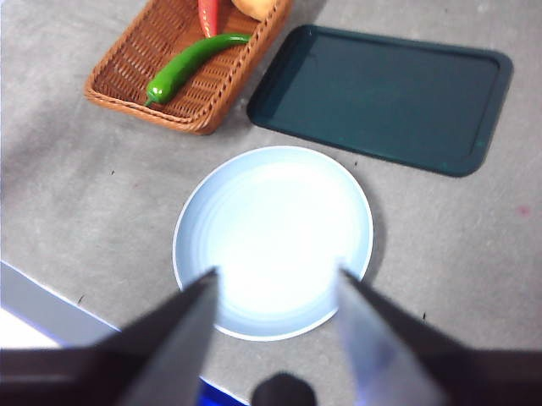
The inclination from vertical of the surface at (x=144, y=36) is 17°.
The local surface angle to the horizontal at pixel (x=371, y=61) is 1°.
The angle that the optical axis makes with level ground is 61°.
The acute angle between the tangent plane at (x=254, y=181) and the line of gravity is 89°.
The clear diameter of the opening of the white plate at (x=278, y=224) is 189 millimeters.
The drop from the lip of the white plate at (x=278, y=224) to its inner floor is 20 millimeters.
